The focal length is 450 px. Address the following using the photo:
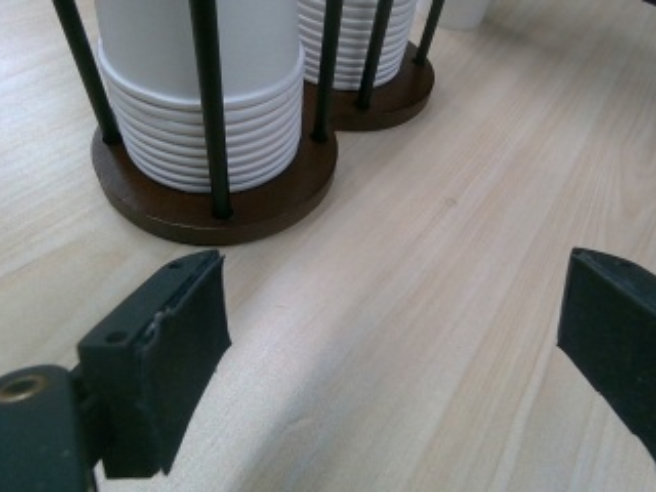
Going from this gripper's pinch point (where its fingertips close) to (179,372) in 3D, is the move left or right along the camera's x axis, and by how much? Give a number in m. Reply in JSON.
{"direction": "left", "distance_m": 0.041}

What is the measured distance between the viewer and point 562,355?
171mm

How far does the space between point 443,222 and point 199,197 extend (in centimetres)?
10.9

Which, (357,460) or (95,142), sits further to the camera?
(95,142)

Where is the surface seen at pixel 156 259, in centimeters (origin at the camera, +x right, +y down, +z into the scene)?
(-6.7, 0.5, 17.7)

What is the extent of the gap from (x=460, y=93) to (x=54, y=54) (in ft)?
0.771

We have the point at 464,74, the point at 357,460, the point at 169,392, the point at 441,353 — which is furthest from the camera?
the point at 464,74

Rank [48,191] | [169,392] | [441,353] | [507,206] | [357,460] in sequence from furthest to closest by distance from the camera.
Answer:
[507,206] > [48,191] > [441,353] > [357,460] > [169,392]

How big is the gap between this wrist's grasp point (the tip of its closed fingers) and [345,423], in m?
0.062

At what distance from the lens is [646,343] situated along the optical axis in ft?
0.222

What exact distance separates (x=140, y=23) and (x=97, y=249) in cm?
8.6

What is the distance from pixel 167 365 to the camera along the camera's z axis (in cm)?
7.3

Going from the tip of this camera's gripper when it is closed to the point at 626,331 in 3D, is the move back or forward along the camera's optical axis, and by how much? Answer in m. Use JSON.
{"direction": "back", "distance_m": 0.040}

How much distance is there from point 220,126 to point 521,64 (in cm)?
25.9

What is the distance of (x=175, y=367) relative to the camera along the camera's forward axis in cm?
7.6

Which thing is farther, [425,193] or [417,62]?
[417,62]

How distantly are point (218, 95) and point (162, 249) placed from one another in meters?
0.074

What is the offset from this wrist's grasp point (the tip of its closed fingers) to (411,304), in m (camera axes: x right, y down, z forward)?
(0.018, 0.016, 0.065)

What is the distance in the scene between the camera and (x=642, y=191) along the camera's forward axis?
0.241 metres

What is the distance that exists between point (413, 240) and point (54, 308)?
5.57 inches

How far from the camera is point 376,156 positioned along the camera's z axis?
230 millimetres

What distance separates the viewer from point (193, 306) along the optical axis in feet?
0.272

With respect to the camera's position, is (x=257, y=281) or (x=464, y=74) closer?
(x=257, y=281)

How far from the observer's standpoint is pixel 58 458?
50 mm

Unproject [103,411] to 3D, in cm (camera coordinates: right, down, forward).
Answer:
(-3.3, 2.4, 6.7)

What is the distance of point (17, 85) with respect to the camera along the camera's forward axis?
230 millimetres

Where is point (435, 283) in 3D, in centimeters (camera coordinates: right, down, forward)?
(4.5, 1.6, 18.5)
